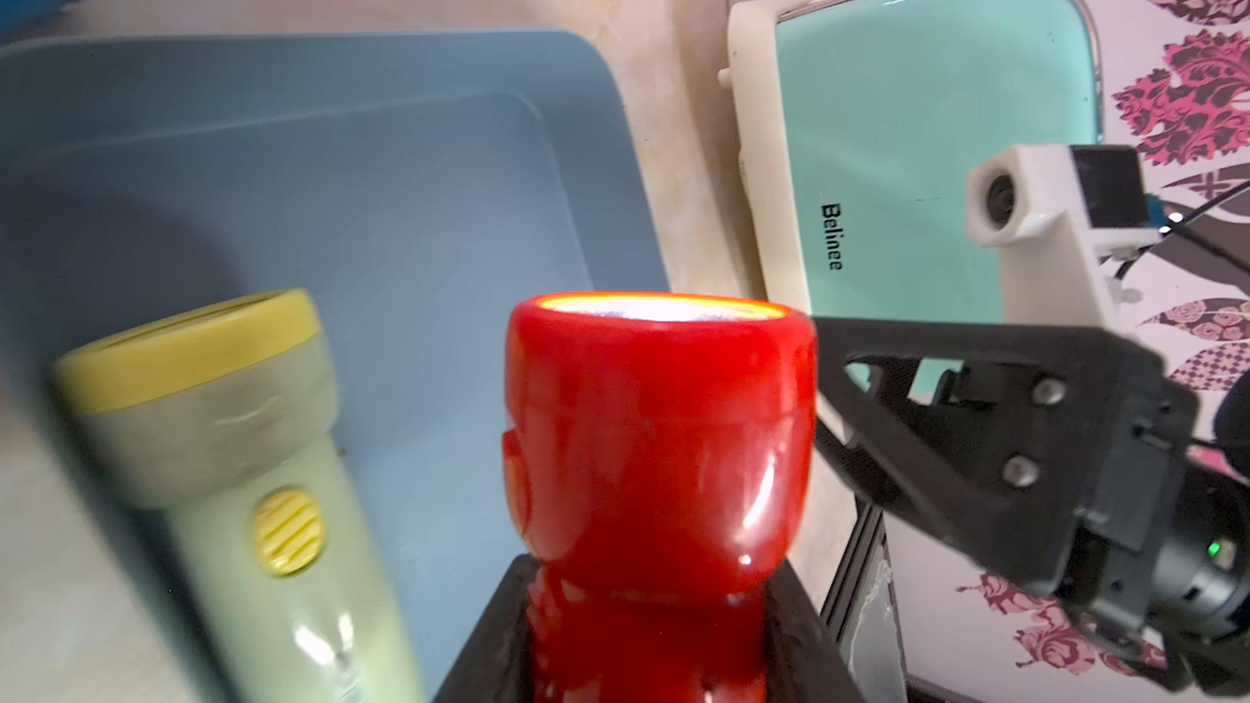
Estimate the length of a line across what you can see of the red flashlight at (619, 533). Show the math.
Real span ≈ 3.8 cm
Opposite edges: (519, 532), (795, 536)
Apparent span = √((795 - 519)² + (536 - 532)²) = 276 px
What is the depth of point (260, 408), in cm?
11.3
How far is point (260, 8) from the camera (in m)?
0.152
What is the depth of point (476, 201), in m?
0.207
